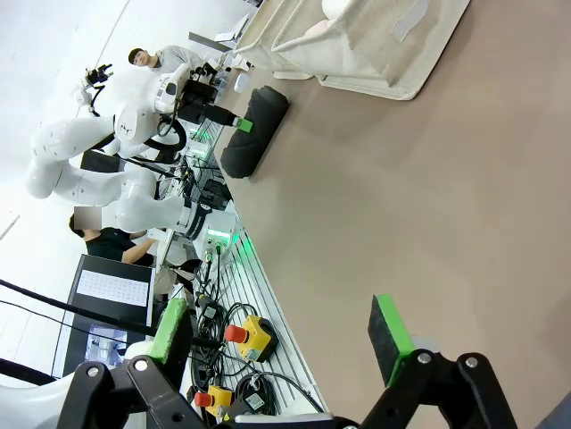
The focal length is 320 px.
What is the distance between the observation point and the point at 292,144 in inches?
23.16

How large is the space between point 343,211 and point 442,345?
8.26 inches

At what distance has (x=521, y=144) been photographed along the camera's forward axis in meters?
0.213

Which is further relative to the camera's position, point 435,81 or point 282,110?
point 282,110

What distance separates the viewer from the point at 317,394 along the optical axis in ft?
1.655

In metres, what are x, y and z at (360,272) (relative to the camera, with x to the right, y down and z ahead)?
(0.080, 0.054, 0.336)

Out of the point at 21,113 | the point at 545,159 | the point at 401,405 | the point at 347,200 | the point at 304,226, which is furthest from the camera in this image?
the point at 21,113

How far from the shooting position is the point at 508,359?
17.4 cm

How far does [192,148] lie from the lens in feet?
7.047

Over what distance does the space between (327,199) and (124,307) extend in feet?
3.605

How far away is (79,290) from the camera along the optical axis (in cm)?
112.3

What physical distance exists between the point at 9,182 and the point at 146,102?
17.014ft

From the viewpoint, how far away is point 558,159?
0.180 m

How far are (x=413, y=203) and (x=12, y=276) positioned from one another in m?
4.564

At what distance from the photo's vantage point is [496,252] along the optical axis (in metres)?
0.212

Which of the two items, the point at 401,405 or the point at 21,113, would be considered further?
the point at 21,113

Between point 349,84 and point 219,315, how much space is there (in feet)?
2.509

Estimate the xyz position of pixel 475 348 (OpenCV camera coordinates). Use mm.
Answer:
(142, 95, 200)

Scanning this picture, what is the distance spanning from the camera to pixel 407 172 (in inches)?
12.66

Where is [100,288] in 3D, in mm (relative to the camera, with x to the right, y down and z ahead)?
(-780, 281, 1184)

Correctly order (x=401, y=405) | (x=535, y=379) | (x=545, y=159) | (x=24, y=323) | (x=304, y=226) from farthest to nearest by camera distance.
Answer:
(x=24, y=323)
(x=304, y=226)
(x=545, y=159)
(x=535, y=379)
(x=401, y=405)

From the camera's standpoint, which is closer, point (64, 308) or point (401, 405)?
point (401, 405)

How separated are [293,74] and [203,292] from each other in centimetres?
79.6
